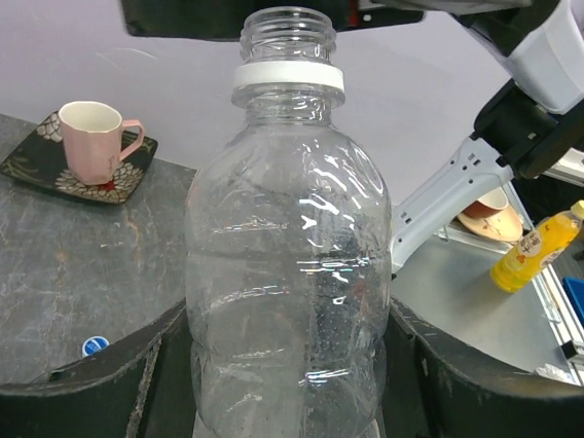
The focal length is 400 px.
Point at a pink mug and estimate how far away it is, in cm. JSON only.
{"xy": [93, 132], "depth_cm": 56.5}
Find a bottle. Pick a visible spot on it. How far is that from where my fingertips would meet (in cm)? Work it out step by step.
Where the fingertips would meet: pixel (291, 298), depth: about 14.9 cm
Bottle: pixel (288, 278), depth: about 9.3 cm
Ahead = object depth - fingertip depth = 9.3 - 14.9 = -5.6 cm
Right of the fingertips: about 0.0 cm
Down from the fingertips: about -1.2 cm
Straight-line distance = sqrt(ahead^2 + right^2 + down^2) = sqrt((-5.6)^2 + 0.0^2 + (-1.2)^2) = 5.7 cm
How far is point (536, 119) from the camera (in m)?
0.422
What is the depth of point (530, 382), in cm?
6.9
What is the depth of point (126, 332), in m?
0.520
